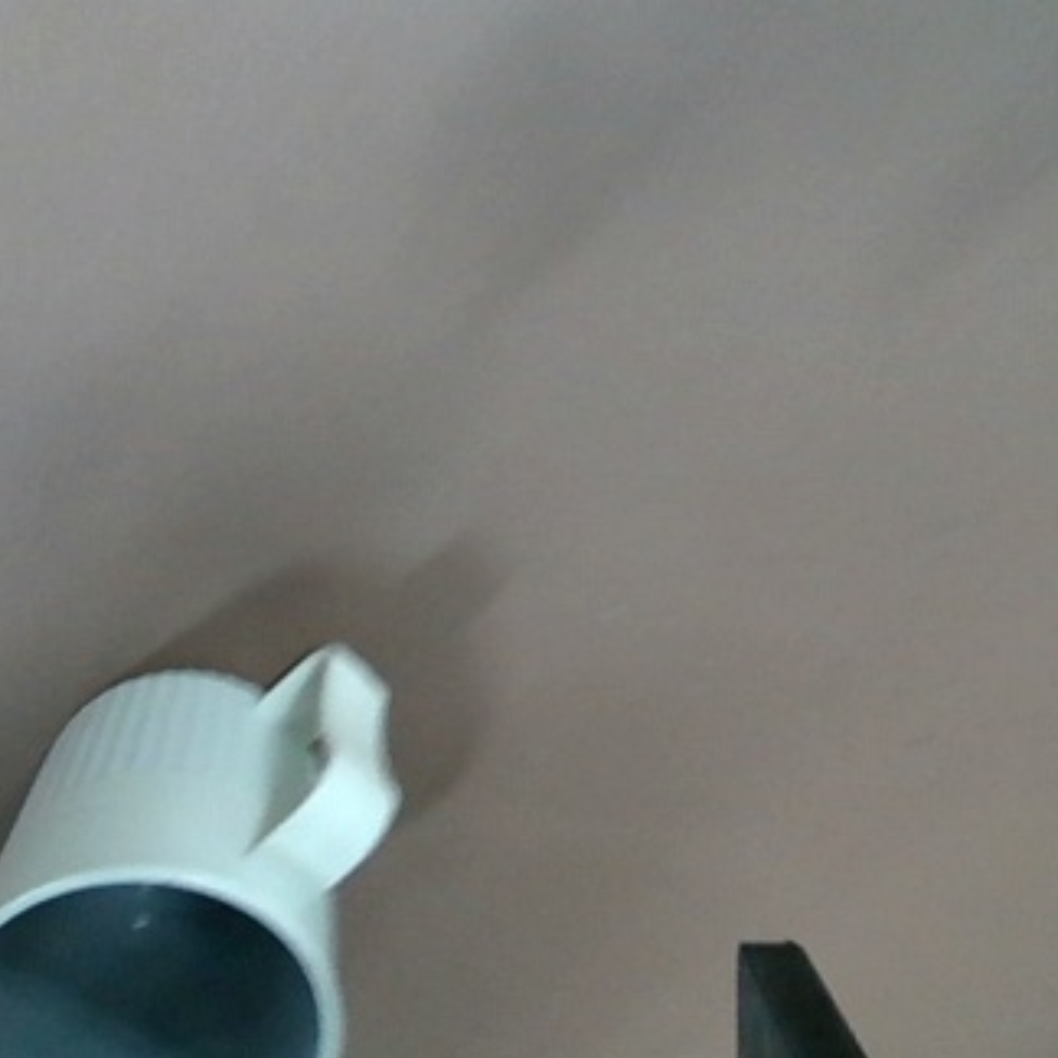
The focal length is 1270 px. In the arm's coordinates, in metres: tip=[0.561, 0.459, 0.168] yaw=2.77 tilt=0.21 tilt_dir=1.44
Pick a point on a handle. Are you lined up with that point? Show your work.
Handle: pixel (331, 755)
Going straight down, the gripper lands at: (370, 523)
Offset right in the picture ≈ -0.009 m
Offset up in the picture ≈ -0.025 m
Picture right, in the arm's axes = (cos(yaw), sin(yaw)) = (cos(2.77), sin(2.77)) = (-0.932, 0.363)
Picture up, in the arm's axes = (-sin(yaw), cos(yaw)) = (-0.363, -0.932)
Move = offset right * picture right + offset up * picture up = -0.009 * (-0.932, 0.363) + (-0.025) * (-0.363, -0.932) = (0.017, 0.020) m
New position = tip + move = (0.561, 0.459) + (0.017, 0.020) = (0.578, 0.479) m
Length of the move = sqrt(0.017^2 + 0.020^2) = 0.026 m
Lined up (within 0.02 m)? 0.026 >= 0.02, so no
